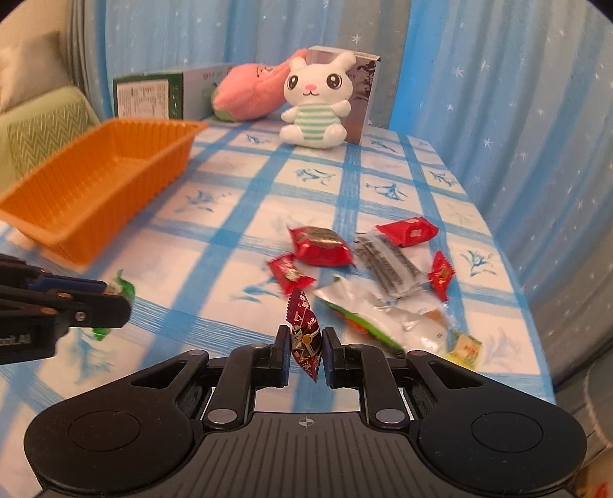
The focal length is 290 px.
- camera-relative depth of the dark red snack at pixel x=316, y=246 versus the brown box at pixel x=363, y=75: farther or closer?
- Closer
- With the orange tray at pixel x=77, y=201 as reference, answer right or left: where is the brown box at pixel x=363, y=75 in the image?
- Right
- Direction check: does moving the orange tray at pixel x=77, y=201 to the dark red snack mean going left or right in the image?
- Right
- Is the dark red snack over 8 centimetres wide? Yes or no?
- No
